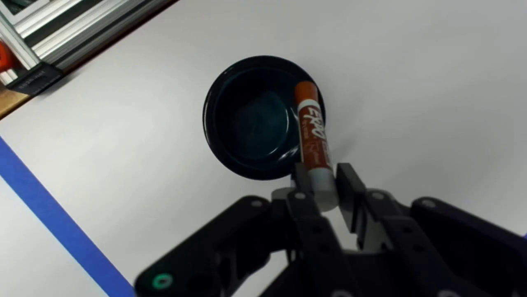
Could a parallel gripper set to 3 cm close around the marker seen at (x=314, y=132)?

yes

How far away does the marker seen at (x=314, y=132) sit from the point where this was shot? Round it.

19 cm

